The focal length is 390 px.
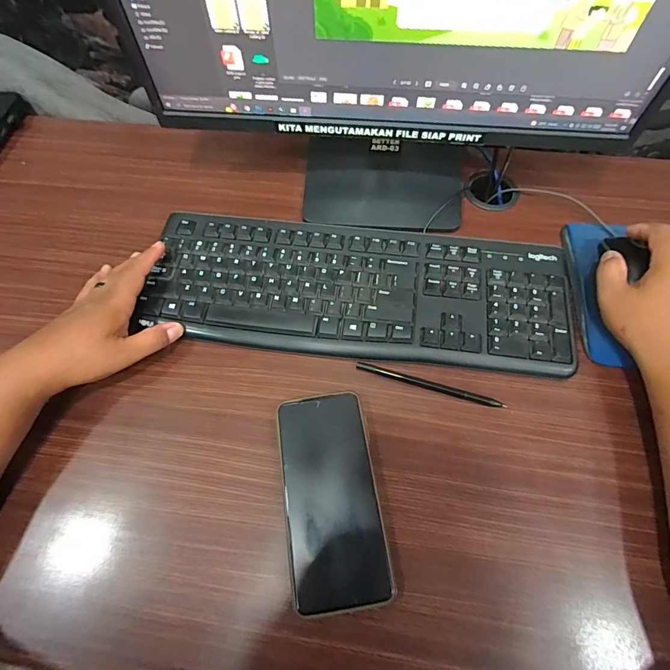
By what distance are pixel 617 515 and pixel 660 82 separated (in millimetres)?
378

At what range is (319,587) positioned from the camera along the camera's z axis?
29.0 cm

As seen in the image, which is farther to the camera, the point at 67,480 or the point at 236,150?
the point at 236,150

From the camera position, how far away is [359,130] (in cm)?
41.2

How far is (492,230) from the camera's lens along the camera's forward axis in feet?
1.476

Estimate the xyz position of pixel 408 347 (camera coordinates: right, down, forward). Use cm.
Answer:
(7.1, 1.2, 37.3)

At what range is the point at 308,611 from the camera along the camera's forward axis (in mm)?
284

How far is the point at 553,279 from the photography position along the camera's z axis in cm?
39.2

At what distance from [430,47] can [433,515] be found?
0.404 meters

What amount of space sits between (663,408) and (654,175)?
330 millimetres

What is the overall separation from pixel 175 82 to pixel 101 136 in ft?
0.797

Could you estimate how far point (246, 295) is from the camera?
39.7 centimetres

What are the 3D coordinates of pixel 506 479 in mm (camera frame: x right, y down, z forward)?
(147, 123, 331)

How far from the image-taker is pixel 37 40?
493mm

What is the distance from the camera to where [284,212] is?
0.469 metres

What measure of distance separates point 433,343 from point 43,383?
343mm

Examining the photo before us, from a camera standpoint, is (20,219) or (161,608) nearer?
(161,608)

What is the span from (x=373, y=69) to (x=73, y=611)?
521 mm

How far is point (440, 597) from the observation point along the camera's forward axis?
295mm

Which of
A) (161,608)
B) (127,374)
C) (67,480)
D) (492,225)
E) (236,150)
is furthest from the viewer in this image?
(236,150)

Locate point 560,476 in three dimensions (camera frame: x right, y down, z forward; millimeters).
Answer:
(194, 121, 332)

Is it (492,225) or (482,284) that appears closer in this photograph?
(482,284)

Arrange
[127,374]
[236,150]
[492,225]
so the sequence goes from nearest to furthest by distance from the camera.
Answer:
1. [127,374]
2. [492,225]
3. [236,150]
